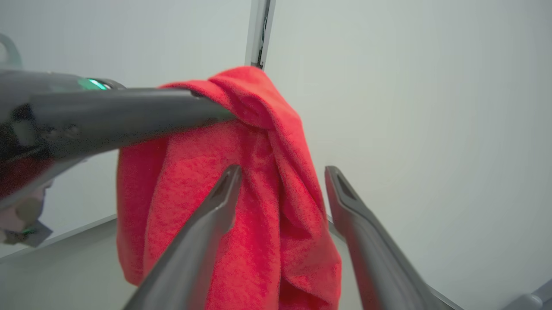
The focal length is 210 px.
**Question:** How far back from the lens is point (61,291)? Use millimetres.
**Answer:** 465 mm or so.

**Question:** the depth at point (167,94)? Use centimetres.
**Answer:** Approximately 8.9 cm.

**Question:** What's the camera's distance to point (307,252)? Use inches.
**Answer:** It's 4.3 in away.

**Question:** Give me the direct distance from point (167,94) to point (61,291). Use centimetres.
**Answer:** It's about 68.6 cm.

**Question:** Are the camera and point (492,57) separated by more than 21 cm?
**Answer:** Yes.

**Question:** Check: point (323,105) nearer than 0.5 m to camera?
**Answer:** No.

